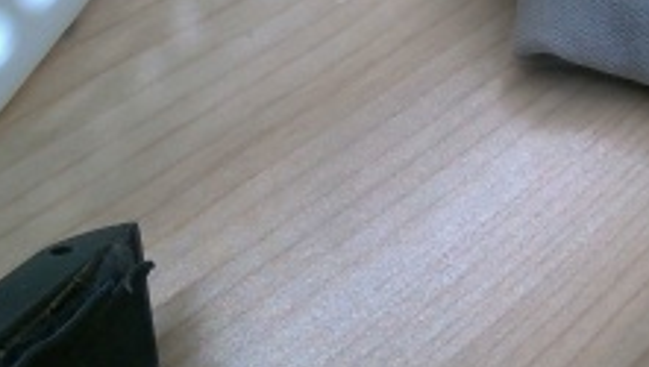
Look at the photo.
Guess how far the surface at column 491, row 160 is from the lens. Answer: 10.9 centimetres
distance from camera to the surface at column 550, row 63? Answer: 11.7 centimetres
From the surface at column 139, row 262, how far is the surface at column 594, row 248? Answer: 6.9 centimetres
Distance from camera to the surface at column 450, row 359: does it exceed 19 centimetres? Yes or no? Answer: no
